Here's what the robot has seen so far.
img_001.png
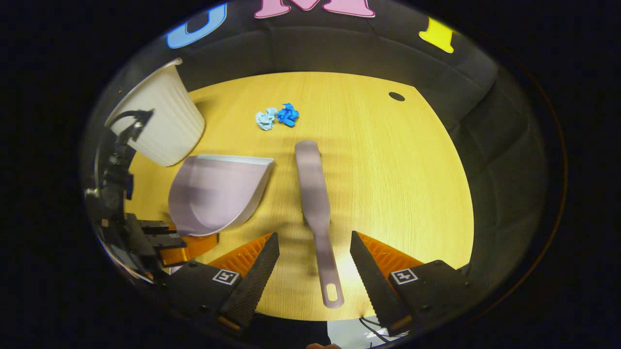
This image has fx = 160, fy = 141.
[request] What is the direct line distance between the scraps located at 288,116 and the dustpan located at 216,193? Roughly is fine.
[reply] The distance is about 23 cm.
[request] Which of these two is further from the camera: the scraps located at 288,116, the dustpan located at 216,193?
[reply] The scraps, I'd say.
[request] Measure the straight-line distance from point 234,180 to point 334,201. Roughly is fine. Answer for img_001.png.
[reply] I'd say 18 cm.
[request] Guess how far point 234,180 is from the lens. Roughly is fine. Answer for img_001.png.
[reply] Looks like 25 cm.
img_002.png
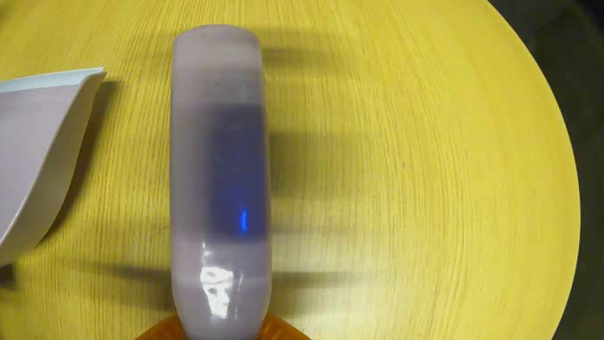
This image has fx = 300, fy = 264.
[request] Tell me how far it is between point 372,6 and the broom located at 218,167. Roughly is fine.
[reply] Best guess: 20 cm.
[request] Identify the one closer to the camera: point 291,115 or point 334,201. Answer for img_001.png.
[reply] That would be point 334,201.
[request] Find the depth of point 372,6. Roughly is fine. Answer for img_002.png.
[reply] 19 cm, roughly.
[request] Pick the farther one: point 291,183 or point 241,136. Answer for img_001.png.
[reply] Point 241,136 is farther.
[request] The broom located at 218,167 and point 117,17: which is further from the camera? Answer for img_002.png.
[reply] Point 117,17, it's more distant.
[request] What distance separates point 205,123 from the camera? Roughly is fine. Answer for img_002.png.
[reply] I'd say 9 cm.
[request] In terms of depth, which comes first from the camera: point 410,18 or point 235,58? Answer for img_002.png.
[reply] Point 235,58.
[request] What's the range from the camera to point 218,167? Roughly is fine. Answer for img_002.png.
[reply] Maybe 9 cm.
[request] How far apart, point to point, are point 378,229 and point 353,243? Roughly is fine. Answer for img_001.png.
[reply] About 11 cm apart.
